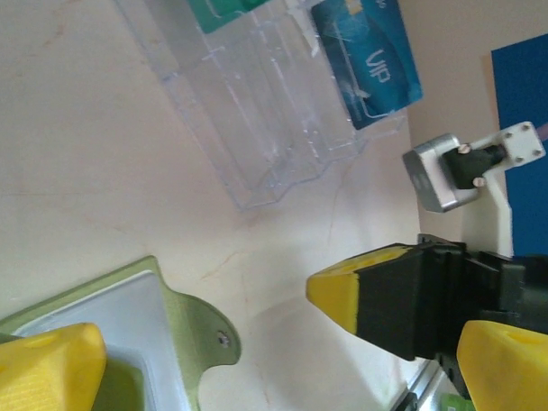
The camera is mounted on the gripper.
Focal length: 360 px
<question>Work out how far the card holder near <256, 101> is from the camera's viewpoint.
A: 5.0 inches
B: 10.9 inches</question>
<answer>B</answer>
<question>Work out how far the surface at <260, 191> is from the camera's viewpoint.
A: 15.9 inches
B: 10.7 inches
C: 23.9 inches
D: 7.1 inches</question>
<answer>B</answer>
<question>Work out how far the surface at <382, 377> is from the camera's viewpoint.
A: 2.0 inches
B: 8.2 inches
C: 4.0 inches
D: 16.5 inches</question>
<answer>D</answer>
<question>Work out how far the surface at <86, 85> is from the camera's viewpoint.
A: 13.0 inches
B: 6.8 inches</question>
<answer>B</answer>
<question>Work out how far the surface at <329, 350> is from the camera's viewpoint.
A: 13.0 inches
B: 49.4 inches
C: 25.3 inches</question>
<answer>A</answer>
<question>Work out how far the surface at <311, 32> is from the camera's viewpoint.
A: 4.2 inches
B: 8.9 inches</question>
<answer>B</answer>
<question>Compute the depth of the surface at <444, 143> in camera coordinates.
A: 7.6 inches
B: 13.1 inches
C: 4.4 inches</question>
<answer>A</answer>
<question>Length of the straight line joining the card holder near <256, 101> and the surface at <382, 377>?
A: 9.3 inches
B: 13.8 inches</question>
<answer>B</answer>
